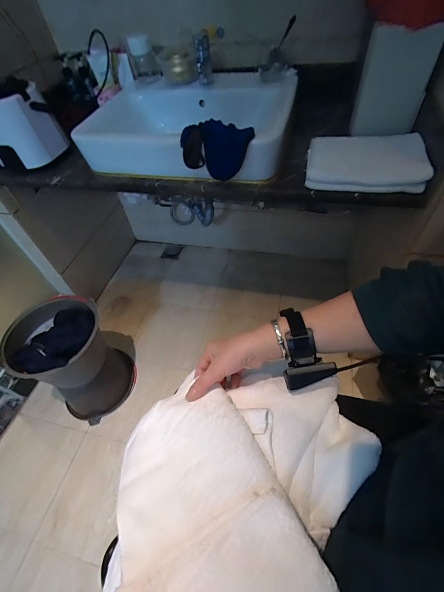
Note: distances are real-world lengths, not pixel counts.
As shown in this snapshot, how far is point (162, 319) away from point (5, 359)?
0.612 meters

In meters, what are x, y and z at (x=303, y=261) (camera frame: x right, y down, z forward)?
(0.418, -0.177, 1.452)

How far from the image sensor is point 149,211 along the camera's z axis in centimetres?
142.6

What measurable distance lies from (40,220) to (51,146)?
369 mm

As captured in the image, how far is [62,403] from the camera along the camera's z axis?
3.509ft

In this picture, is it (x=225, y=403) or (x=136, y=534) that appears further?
(x=225, y=403)

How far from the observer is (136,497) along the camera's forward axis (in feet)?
1.126

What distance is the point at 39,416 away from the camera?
1053 mm

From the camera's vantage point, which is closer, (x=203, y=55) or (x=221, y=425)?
(x=221, y=425)

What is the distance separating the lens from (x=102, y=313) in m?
1.277

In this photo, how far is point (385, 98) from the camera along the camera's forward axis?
28.49 inches

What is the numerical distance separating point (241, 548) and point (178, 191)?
0.693 metres

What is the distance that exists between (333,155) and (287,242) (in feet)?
2.965

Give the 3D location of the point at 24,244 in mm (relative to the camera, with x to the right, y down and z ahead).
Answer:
(-718, -187, 1036)

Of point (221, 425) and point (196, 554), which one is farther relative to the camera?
point (221, 425)

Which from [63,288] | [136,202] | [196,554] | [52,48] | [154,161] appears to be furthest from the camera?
[136,202]

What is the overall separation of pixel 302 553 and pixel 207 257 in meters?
1.340

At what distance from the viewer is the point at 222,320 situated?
1.227 meters

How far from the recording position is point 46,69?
0.907m

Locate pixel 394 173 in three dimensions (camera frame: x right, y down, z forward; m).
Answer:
(0.369, -0.264, 0.605)

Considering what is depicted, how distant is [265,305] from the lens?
1.258 metres

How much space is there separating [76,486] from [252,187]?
104.3cm

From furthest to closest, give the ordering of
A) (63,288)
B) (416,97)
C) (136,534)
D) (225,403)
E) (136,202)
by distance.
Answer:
1. (136,202)
2. (63,288)
3. (416,97)
4. (225,403)
5. (136,534)
